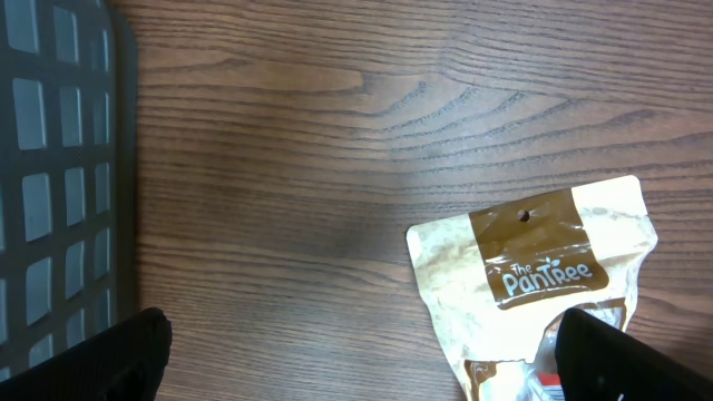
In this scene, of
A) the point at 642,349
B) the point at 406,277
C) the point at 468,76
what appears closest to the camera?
the point at 642,349

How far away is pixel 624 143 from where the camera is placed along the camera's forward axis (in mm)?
236

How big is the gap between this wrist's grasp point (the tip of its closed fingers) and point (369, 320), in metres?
0.171

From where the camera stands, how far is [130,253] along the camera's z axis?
242mm

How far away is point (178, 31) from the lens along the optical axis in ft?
0.741

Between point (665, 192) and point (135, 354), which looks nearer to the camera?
point (135, 354)

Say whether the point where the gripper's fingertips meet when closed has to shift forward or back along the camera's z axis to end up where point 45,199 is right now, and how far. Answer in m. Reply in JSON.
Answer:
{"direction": "forward", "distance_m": 0.052}

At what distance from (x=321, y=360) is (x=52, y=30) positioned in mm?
241

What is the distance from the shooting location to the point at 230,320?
0.259m

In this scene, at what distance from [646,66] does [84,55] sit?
31.7 centimetres

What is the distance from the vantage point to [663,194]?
24.1cm

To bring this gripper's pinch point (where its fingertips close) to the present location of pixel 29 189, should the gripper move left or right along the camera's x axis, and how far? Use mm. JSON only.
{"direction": "left", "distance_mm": 126}

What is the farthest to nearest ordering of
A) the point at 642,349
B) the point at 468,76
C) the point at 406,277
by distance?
the point at 406,277 → the point at 468,76 → the point at 642,349

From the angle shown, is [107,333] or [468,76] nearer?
[107,333]

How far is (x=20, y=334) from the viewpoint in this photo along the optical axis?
141 mm

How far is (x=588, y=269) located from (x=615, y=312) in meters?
0.040

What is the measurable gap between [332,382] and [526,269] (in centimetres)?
16.3

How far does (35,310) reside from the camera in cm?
14.7

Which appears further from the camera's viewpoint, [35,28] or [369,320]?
[369,320]

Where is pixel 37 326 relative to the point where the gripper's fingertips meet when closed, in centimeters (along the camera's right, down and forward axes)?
(-13.3, 1.8, 5.4)

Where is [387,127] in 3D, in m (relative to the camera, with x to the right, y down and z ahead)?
(0.019, -0.048, 0.235)

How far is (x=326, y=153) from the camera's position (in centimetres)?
23.8

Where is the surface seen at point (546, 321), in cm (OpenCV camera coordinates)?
(13.5, 8.6, 25.7)

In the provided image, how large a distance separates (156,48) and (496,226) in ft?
0.822

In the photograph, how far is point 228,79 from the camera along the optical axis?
231 millimetres

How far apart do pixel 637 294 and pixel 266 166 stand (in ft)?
0.901

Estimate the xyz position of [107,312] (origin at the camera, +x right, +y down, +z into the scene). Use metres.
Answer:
(-0.145, 0.064, 0.206)
